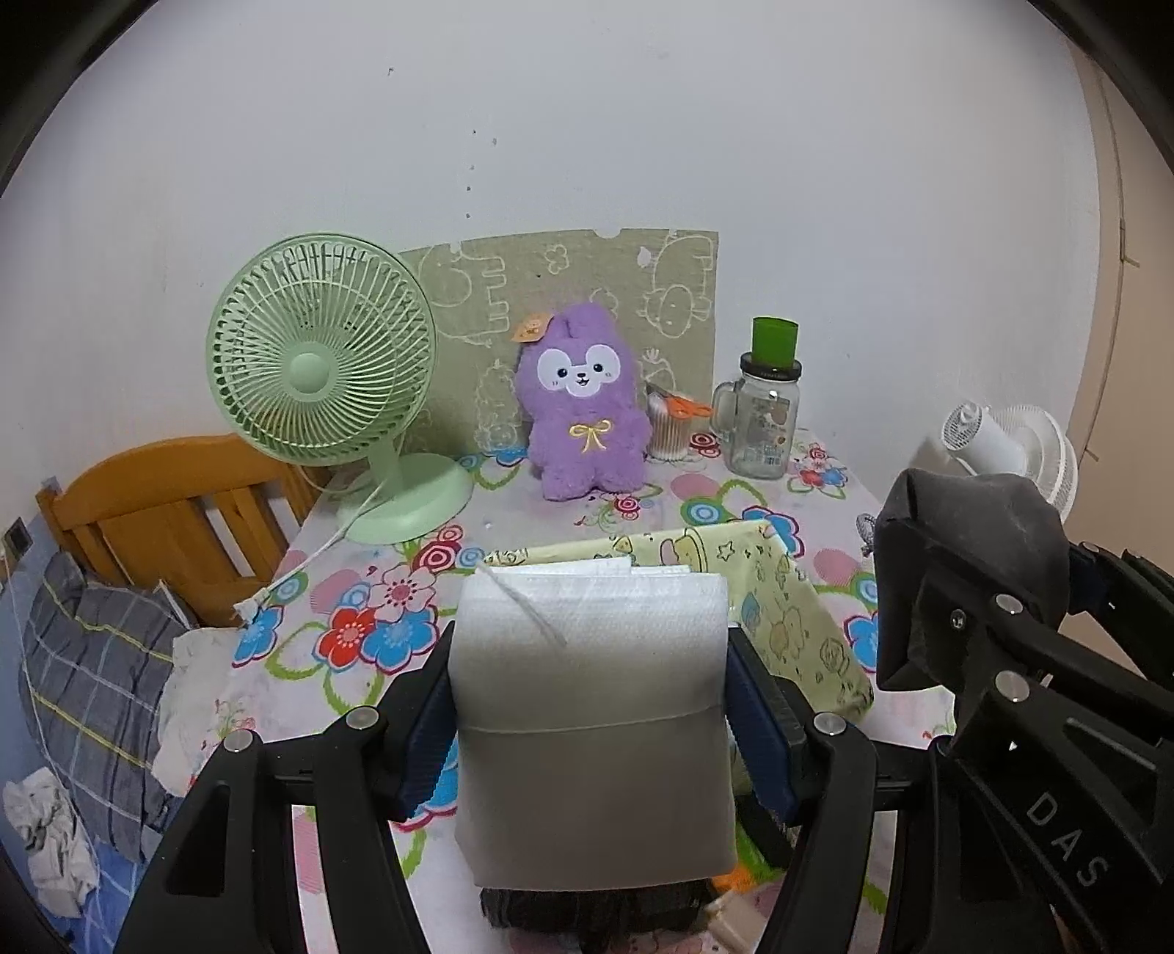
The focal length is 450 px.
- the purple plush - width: 0.120 m
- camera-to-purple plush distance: 0.469 m
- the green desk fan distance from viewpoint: 0.286 m
